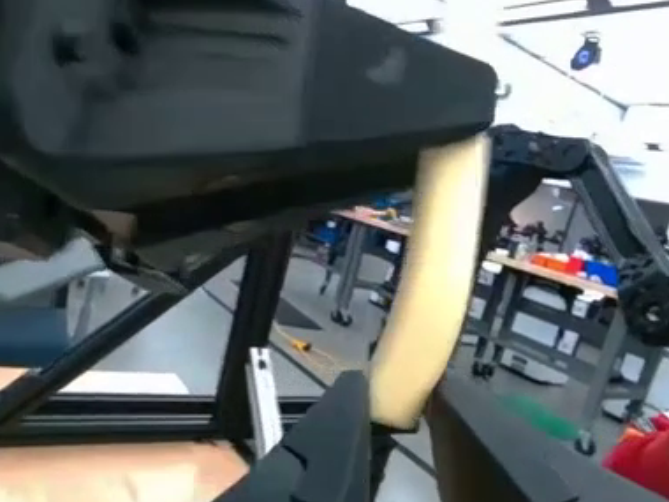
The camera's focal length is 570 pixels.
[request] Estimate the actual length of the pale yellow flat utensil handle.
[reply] 5.3 centimetres
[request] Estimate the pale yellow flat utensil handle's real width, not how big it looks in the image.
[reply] 1.2 centimetres
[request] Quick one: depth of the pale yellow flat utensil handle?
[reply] 9.8 centimetres
